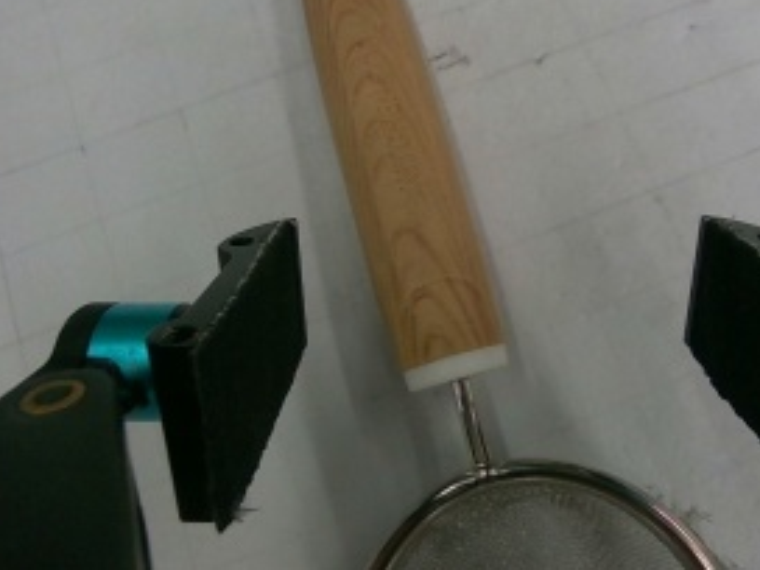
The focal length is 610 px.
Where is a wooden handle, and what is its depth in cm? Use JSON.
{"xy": [414, 222], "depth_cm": 11.4}
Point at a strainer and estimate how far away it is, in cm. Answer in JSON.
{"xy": [526, 515], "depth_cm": 10.4}
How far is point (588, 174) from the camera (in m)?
0.136
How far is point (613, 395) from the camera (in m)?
0.124
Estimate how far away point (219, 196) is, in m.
0.137
